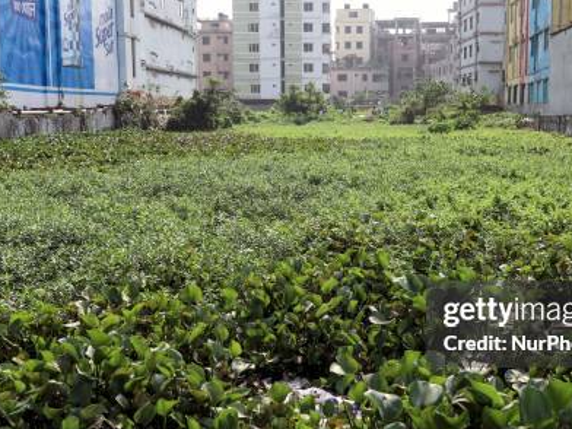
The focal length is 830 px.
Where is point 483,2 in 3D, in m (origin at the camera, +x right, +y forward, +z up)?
(14.10, 58.92, 15.16)

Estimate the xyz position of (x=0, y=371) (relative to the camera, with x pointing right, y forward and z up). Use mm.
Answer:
(-1273, 3831, -703)

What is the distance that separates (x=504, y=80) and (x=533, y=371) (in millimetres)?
51778

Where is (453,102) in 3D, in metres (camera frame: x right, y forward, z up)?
(9.40, 46.53, 6.29)

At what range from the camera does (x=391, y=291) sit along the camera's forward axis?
17.0ft

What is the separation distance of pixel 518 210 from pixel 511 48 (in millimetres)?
43742

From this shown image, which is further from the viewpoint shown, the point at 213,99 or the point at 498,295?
the point at 213,99

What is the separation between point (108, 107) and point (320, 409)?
29.5 meters

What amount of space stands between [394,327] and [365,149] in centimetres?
1586

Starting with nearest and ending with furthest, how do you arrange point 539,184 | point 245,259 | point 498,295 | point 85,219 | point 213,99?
point 498,295 < point 245,259 < point 85,219 < point 539,184 < point 213,99

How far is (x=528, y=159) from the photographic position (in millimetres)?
16028

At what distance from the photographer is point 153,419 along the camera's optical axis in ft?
11.7

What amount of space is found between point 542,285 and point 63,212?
5.81 metres

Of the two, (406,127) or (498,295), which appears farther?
(406,127)

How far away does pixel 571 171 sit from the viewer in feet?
43.5

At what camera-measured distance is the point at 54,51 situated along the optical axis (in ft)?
93.0

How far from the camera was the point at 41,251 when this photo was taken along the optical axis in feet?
24.0

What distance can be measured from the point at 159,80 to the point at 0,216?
1371 inches

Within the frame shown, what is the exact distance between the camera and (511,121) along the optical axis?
37.0 meters

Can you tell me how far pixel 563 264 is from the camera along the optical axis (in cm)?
570

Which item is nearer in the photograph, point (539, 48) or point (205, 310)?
point (205, 310)

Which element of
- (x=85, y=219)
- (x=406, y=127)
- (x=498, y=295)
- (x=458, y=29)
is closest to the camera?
(x=498, y=295)

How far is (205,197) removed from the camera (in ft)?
35.3
